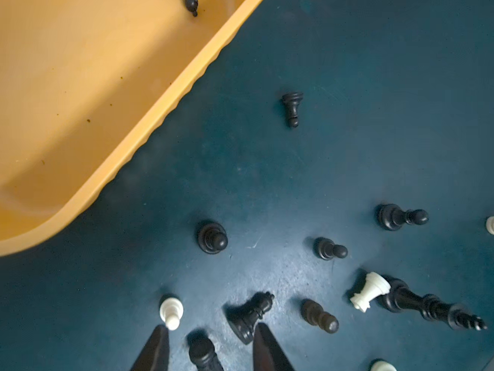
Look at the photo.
end effector tip to the dark pawn @ (392, 217) distance = 7 inches
end effector tip to the black pawn @ (292, 98) distance = 7 inches
